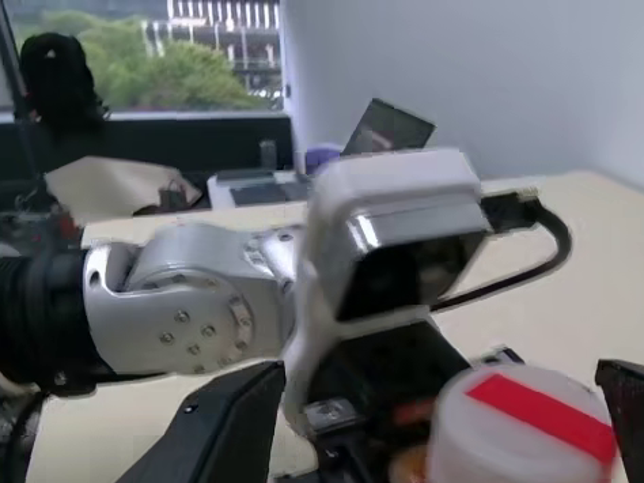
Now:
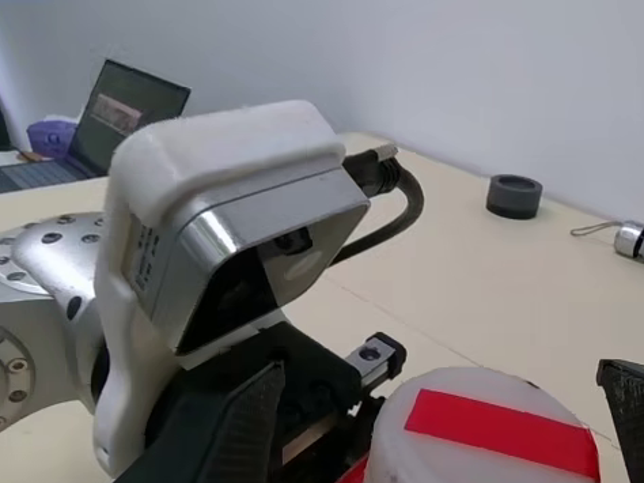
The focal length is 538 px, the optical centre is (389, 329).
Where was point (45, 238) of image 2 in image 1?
[282, 238]
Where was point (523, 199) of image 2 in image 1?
out of view
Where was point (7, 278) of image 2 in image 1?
[252, 261]
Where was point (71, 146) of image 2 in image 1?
hidden
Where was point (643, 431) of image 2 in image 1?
on the gripper
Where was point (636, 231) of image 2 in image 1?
out of view
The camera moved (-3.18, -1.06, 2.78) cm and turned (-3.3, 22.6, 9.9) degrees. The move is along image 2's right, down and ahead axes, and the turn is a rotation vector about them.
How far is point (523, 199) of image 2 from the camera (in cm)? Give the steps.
In image 1: out of view, so can't triangulate
Depth ≈ 64.3 cm
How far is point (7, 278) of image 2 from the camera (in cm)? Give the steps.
In image 1: (252, 261)
Lens distortion: too large to triangulate
Depth ≈ 17.2 cm
